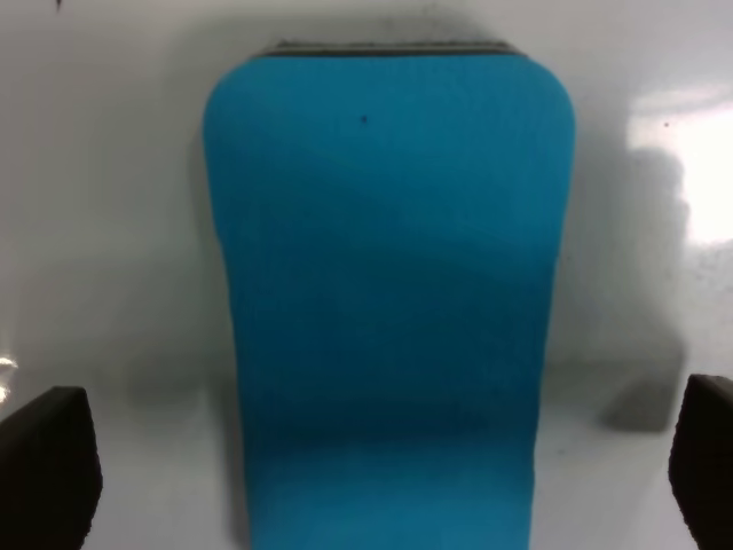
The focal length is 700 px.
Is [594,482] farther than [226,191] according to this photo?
Yes

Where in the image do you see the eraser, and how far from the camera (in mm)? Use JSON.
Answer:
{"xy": [384, 288], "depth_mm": 116}

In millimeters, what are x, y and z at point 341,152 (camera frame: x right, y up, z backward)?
(-4, 19, -108)

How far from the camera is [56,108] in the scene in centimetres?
12.4

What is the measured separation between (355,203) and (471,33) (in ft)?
0.121

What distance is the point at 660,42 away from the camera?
0.120 meters

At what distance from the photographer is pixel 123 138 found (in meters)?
0.125

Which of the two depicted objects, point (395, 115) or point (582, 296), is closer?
point (395, 115)

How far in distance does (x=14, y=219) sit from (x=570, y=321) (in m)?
0.106

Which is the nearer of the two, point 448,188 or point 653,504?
point 448,188

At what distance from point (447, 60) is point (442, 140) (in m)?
0.012

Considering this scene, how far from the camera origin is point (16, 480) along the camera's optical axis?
9.4 cm

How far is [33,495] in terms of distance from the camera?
0.099m

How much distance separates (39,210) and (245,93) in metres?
0.049

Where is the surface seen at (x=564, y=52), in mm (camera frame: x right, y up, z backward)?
(33, 38, -121)

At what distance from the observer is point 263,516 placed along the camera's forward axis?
131mm

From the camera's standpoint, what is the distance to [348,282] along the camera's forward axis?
0.116 meters

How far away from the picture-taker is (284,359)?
120 mm
